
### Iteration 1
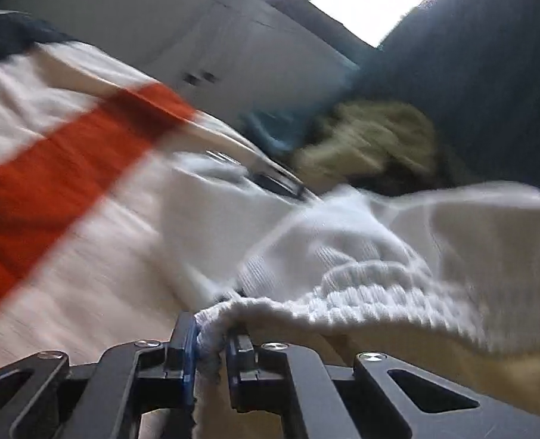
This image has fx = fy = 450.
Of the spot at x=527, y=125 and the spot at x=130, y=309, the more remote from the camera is the spot at x=527, y=125.
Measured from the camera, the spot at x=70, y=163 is 0.35 m away.
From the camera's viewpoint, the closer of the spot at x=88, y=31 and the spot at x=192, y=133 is the spot at x=192, y=133.

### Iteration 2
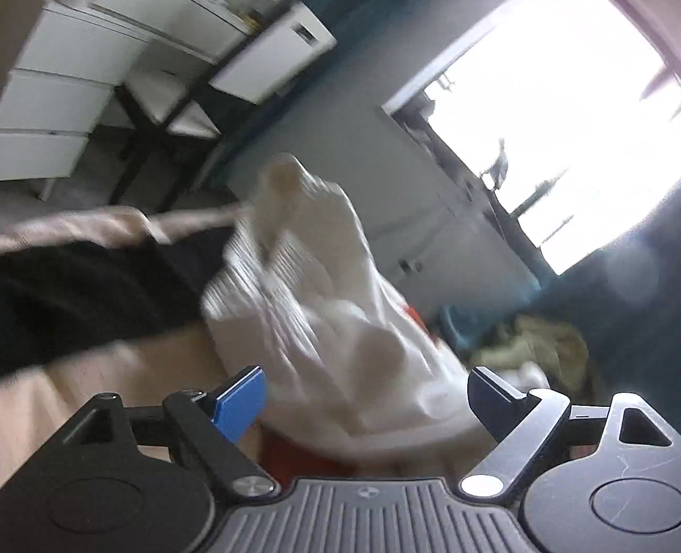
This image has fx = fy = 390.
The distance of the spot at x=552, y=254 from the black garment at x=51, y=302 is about 1.94 m.
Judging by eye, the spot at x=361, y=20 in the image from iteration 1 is 1.71 m from the camera.
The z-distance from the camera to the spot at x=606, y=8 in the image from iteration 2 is 1.40 m.
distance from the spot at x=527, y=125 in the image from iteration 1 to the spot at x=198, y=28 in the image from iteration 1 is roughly 1.45 m
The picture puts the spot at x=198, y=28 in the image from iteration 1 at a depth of 1.58 m.
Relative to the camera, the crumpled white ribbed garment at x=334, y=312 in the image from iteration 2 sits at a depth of 0.39 m.
